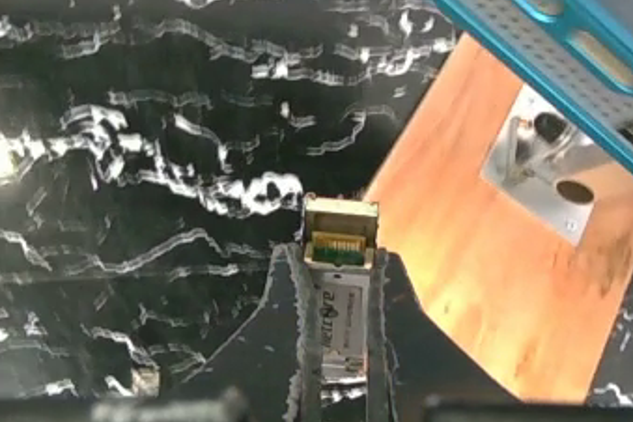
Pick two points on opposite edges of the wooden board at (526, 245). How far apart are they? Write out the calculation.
Physical size: about 22.3 cm
Edges: (399, 136), (613, 320)
Apparent size = sqrt((613 - 399)^2 + (320 - 136)^2) = 282 px
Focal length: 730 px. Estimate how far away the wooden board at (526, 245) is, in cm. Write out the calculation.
Depth = focal length * physical size / apparent size = 730 * 22.3 / 282 = 57.7 cm
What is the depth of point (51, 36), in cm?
48.0
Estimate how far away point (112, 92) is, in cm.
48.6
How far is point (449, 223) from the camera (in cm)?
54.0
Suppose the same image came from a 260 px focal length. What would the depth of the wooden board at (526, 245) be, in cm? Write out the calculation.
Depth = focal length * physical size / apparent size = 260 * 22.3 / 282 = 20.6 cm
